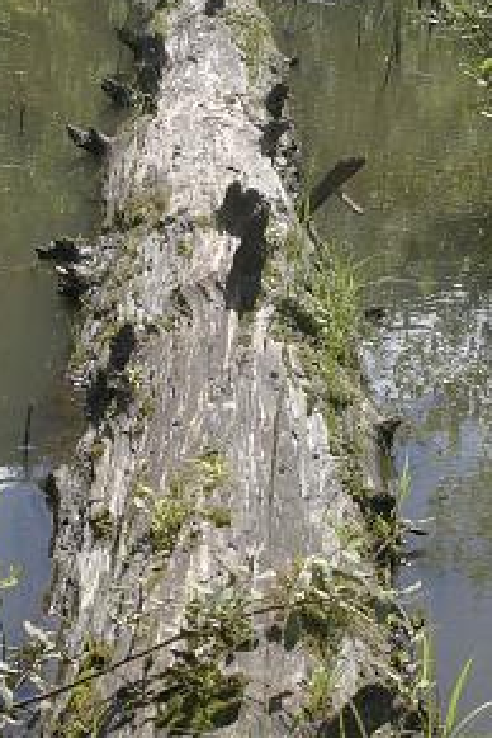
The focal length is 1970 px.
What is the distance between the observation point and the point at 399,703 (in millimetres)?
3267

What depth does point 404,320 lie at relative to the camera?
240 inches

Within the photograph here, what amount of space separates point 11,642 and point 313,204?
2.46 m

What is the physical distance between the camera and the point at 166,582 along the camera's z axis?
3466 millimetres

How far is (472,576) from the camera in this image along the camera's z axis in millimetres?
4481

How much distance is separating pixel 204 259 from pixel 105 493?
1.04 metres

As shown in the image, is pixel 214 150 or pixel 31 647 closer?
pixel 31 647

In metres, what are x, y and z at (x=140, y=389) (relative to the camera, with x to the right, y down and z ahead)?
(-0.23, 0.04, 4.34)

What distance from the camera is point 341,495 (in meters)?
3.89

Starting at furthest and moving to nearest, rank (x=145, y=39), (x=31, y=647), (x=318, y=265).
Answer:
1. (x=145, y=39)
2. (x=318, y=265)
3. (x=31, y=647)

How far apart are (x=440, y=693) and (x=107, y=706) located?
1003mm

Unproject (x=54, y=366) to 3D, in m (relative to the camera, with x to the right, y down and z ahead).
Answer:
(-0.54, -0.01, 5.57)

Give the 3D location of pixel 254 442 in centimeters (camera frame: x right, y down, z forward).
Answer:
(2, 15, 397)

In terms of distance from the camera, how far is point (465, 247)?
6859mm

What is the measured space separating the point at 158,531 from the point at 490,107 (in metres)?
4.70

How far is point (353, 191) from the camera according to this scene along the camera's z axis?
24.2ft

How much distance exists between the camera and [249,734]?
9.89 feet

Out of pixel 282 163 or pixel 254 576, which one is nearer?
pixel 254 576

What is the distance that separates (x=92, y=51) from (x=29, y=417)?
4540 mm

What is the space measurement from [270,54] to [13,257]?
5.35ft

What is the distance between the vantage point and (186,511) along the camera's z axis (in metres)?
3.66

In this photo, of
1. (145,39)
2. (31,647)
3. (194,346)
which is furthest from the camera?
(145,39)

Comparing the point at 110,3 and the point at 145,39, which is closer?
the point at 145,39
